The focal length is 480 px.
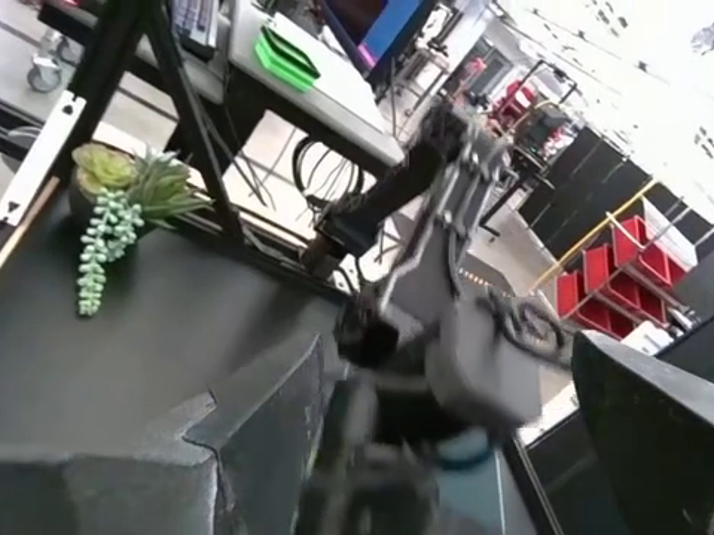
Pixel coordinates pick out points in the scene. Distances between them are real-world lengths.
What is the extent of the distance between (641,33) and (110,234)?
16.370ft

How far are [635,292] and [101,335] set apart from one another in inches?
147.96

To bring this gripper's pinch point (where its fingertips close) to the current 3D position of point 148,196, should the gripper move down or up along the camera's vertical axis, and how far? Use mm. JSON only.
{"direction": "up", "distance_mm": 95}

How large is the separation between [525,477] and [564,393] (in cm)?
203.1

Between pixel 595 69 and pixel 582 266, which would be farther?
pixel 595 69

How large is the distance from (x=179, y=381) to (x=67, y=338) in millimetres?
104

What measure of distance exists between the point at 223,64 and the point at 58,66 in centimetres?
160.5

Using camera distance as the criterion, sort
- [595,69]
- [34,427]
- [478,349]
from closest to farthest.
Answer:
[478,349]
[34,427]
[595,69]

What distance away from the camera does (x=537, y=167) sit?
4802 millimetres

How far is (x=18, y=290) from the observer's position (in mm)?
466

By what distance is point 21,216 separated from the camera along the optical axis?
0.52 metres

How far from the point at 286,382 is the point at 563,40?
213.70 inches

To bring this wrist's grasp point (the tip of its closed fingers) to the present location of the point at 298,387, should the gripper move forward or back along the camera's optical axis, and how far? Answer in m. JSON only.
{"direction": "back", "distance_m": 0.022}

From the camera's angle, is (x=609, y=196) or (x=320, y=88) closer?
(x=320, y=88)

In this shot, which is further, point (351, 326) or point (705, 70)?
point (705, 70)

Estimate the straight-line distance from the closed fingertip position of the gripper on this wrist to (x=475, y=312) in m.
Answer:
0.13

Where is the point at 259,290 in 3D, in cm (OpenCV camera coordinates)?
(-13.4, 3.2, 68.8)

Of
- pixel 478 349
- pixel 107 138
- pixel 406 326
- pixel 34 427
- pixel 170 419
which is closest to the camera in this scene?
pixel 170 419

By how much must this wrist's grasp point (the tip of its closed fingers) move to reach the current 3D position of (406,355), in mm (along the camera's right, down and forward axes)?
(6, 27, 144)

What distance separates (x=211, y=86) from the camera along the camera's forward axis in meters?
0.98

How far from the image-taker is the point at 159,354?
0.50 m

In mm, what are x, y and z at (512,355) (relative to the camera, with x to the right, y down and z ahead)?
(77, 44, 232)

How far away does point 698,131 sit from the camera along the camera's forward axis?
149.14 inches

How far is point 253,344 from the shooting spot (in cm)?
59.7

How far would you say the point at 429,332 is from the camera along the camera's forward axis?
0.24 m

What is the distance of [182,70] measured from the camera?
0.56 meters

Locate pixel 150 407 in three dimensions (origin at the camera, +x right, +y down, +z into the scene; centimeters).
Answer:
(-18.5, 12.7, 45.2)
